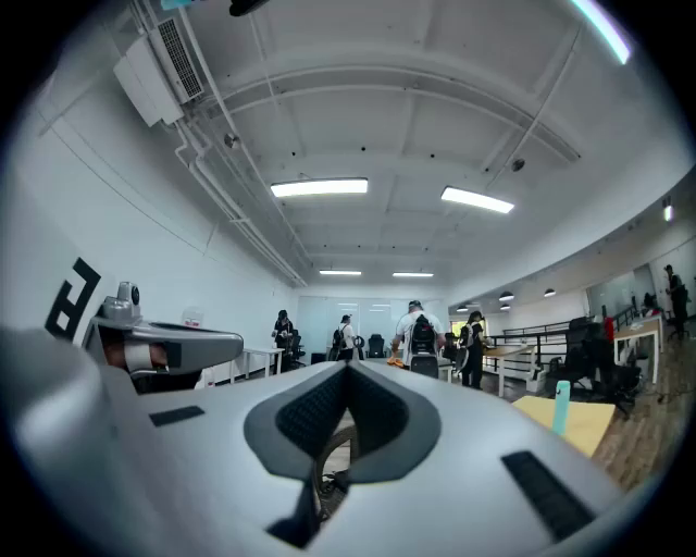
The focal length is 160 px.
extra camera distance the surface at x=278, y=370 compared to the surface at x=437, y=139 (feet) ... 3.6
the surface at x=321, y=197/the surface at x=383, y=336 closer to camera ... surface at x=321, y=197
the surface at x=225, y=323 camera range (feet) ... 8.3
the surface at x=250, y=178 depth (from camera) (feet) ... 8.2
